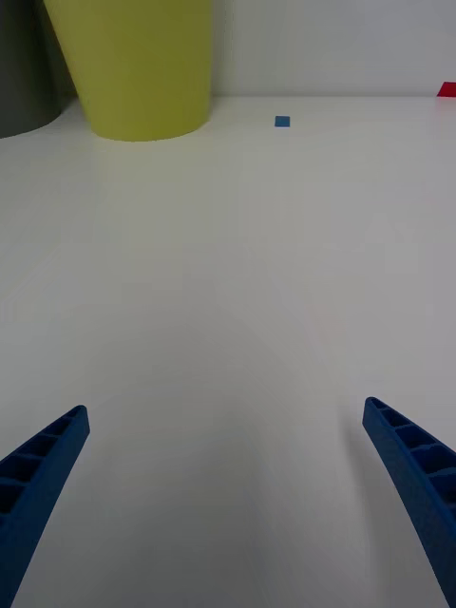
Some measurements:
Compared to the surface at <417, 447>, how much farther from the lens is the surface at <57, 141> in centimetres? 33.5
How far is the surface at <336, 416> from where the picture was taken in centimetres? 18.3
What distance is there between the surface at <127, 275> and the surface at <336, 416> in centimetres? 16.6
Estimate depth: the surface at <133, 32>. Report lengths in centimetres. 35.5
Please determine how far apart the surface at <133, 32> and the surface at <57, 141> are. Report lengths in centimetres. 15.8
